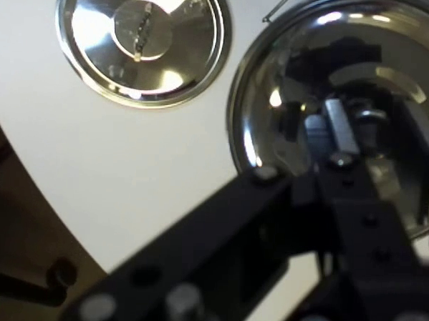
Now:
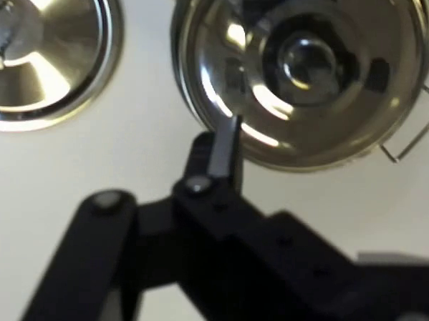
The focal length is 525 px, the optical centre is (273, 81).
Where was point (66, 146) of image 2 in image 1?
[172, 123]
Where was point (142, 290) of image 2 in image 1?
on the gripper
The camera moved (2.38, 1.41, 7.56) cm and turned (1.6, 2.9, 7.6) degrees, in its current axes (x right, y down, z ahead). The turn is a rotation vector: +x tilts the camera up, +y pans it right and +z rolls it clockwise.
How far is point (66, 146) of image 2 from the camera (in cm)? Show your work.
Match in image 1: (172, 123)
Lens distortion: small
Without the rotation = (172, 123) rotated by (-1.6, -2.9, -7.6) degrees = (151, 153)
Shift in x = 151 − 66 = 85 px
Pixels from centre = 151 − 273 = -122 px
Depth = (focal length × move right − pixels from centre × move ahead) ÷ shift = (525 × 2.38 − (-122) × 7.56) ÷ 85 = (1249.5 − (-922.32)) ÷ 85 = 2171.82 ÷ 85 = 25.6 cm
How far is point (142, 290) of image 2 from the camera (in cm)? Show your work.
Match in image 1: it moves with the camera, so can't triangulate
Depth by eye ≈ 11.8 cm
